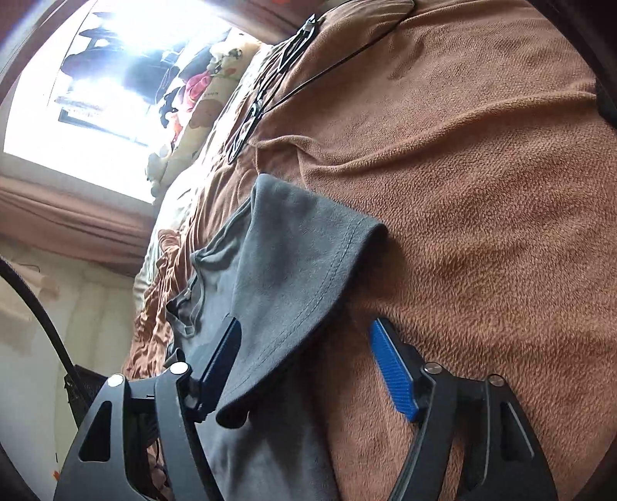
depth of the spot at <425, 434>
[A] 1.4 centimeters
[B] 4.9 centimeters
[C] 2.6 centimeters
[B] 4.9 centimeters
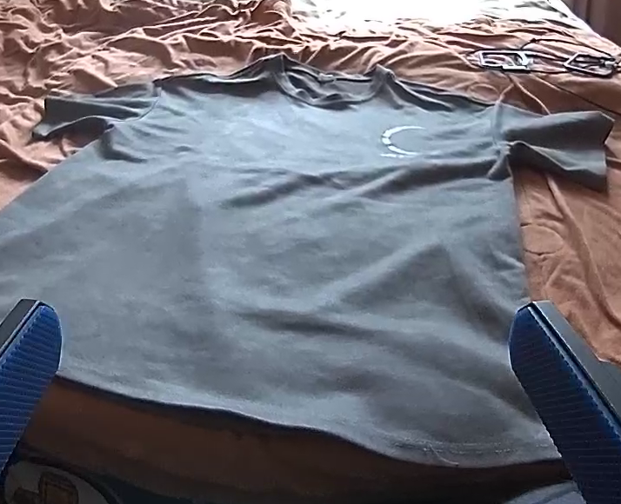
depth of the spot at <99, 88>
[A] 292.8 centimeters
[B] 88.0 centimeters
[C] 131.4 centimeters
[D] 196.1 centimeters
[B] 88.0 centimeters
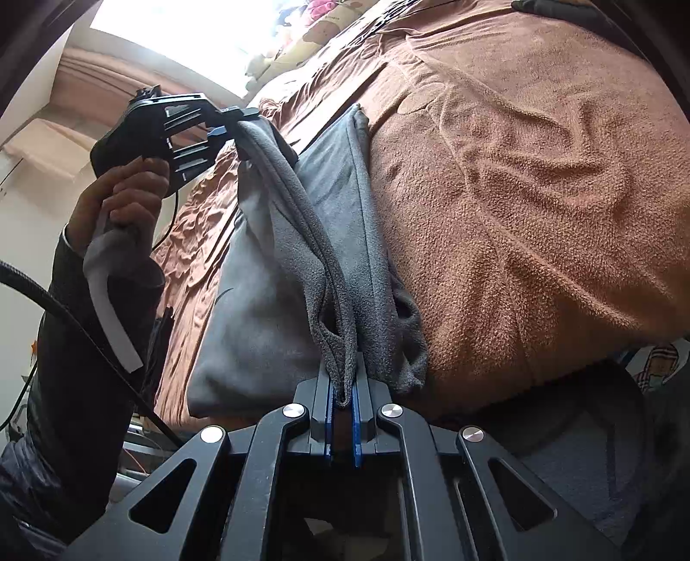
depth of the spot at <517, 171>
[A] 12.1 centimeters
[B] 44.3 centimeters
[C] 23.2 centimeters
[A] 12.1 centimeters
